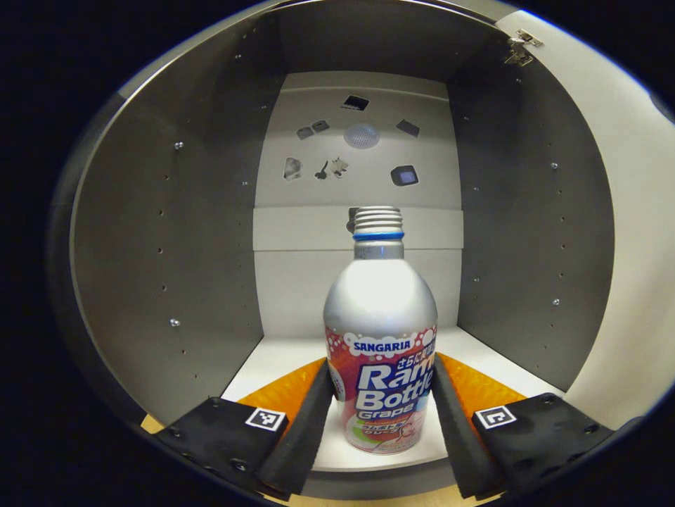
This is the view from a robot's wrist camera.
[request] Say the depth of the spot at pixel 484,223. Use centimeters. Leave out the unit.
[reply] 26.1
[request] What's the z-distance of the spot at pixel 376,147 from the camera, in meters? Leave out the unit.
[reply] 0.326
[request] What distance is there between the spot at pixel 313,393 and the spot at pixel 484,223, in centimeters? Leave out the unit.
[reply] 30.4
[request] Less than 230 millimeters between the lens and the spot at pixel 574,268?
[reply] yep
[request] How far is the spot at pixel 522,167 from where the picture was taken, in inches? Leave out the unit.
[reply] 6.7
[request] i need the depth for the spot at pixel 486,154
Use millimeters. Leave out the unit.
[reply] 234
